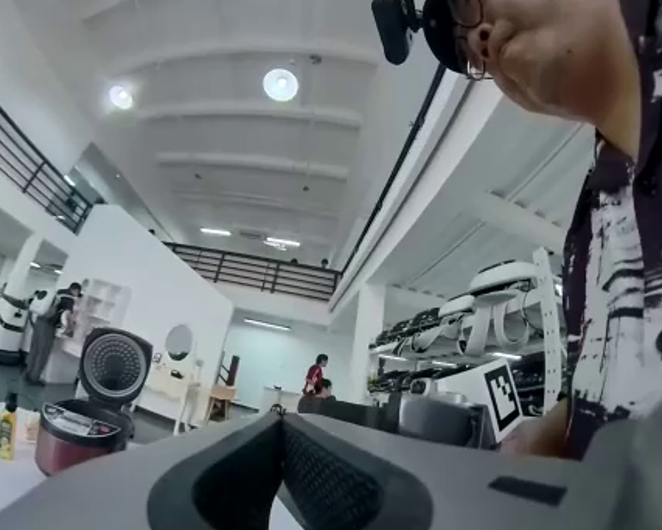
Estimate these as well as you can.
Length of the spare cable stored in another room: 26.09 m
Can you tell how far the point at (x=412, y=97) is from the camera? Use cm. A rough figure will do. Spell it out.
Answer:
three hundred ninety-six centimetres
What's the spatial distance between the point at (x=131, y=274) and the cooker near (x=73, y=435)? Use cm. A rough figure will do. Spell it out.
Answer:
four hundred nine centimetres
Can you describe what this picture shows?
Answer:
It shows a large white indoor space with a high ceiling, a gripper at the bottom, a person close by on the right, an open rice cooker on the left, and shelves of equipment and other people further back.
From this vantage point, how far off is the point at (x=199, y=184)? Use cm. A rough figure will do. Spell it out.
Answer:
six hundred fifty-three centimetres
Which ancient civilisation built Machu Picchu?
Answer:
Machu Picchu was built by the Inca.
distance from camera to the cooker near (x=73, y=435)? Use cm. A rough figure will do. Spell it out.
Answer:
twenty-four centimetres
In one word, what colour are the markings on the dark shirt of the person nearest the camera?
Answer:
White
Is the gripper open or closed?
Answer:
The gripper looks closed, with its two fingers meeting at the tips.
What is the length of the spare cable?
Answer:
26.09 m
